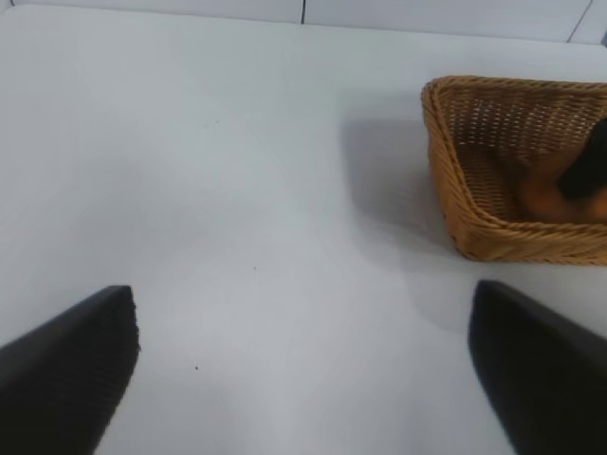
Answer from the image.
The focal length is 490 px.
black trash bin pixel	Can't see any black trash bin.
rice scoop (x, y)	Not in this picture.
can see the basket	True.
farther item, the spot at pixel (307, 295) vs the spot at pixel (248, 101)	The spot at pixel (248, 101).
